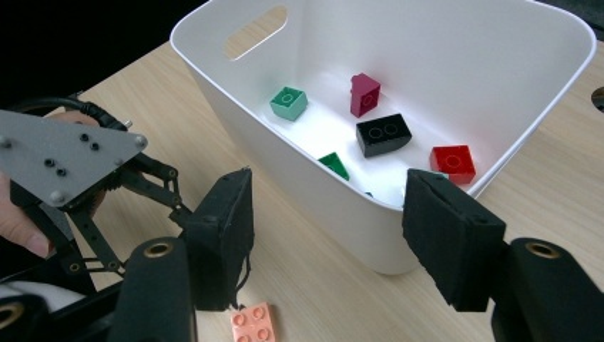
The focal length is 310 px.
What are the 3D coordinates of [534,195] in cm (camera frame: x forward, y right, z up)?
(28.1, 21.4, -2.3)

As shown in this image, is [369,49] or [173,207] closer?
[173,207]

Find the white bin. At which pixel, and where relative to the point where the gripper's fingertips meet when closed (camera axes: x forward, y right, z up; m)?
(457, 22), offset (0.132, 0.116, 0.125)

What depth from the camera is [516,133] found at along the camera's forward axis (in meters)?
0.248

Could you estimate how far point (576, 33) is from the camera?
0.624 ft

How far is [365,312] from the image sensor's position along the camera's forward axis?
0.828ft

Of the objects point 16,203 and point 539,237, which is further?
point 539,237

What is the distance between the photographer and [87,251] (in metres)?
0.323

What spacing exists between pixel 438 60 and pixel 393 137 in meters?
0.081

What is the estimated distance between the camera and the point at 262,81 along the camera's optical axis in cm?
35.9

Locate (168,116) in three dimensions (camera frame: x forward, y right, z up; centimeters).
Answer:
(41.6, -17.9, 7.4)

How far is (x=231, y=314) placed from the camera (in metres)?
0.268

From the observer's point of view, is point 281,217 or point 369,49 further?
point 369,49

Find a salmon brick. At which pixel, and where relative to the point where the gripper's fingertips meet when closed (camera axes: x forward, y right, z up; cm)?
[254, 322], offset (13.2, -4.6, -11.4)

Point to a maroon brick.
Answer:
(366,93)

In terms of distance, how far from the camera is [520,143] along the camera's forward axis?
14.8cm

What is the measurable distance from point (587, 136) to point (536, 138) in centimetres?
4.6

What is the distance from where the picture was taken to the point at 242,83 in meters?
0.339

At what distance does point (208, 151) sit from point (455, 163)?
26.8 cm

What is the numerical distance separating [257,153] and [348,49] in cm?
17.7
